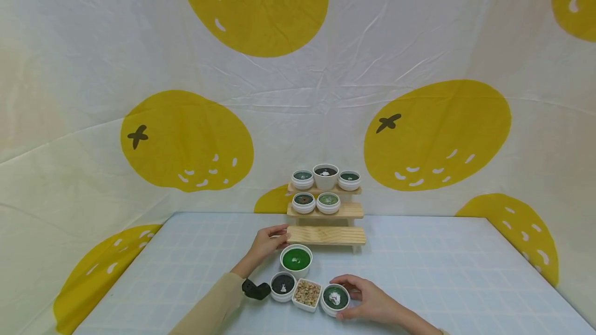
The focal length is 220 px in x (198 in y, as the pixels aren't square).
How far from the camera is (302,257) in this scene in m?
0.514

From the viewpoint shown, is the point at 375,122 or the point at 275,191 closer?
the point at 375,122

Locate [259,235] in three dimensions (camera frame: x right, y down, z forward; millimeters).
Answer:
(-96, 188, 529)

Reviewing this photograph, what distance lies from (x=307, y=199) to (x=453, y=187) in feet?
1.389

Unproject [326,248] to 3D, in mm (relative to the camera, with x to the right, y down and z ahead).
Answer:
(75, 245, 581)

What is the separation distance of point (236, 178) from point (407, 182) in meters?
0.493

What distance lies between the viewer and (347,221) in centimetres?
66.7

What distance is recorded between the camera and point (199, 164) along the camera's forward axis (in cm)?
60.1

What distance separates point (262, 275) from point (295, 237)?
12.5cm

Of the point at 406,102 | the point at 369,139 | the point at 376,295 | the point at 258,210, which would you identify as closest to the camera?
the point at 376,295

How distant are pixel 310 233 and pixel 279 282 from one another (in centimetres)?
14.1

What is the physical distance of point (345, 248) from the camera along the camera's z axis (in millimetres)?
584

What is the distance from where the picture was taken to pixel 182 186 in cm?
64.7

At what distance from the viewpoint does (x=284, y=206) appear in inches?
26.90

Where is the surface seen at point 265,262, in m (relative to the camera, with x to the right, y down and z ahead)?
(-0.085, 0.273, 0.550)

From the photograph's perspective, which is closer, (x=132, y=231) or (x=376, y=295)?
(x=376, y=295)

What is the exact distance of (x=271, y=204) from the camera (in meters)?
0.686

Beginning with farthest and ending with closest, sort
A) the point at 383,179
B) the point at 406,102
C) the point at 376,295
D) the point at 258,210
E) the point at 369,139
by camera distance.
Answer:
the point at 258,210
the point at 383,179
the point at 369,139
the point at 406,102
the point at 376,295

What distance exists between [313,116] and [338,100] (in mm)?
72

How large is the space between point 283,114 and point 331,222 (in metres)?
0.387

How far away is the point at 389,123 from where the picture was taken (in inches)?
20.22

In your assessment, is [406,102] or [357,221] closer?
[406,102]

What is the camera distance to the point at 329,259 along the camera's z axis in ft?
1.830
